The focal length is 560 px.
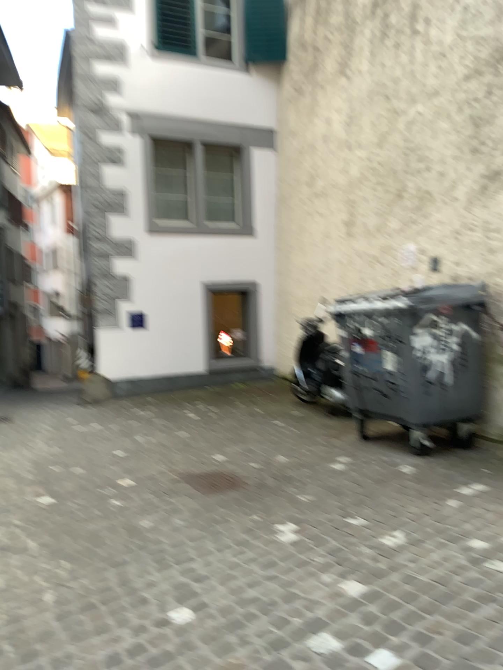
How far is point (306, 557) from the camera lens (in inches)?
112

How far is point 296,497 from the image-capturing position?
375 cm

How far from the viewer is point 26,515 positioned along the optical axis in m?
3.72

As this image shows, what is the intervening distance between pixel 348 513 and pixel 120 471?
2049 mm

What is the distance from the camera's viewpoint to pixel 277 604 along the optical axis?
240 centimetres

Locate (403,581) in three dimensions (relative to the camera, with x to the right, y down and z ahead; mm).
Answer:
(691, 1145, 2506)

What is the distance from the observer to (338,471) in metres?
4.24

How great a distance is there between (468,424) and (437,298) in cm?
101

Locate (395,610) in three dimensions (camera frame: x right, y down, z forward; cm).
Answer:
(60, 117, 229)

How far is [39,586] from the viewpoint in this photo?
287 cm

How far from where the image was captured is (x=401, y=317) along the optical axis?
4379mm

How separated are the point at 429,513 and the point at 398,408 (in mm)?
1351

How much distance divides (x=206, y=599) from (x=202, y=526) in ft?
2.87

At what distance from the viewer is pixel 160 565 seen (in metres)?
2.94

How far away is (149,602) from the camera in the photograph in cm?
259

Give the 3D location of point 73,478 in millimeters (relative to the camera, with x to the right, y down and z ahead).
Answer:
(-1391, 1190, 4363)

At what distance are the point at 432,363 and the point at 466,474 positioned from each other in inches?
33.4
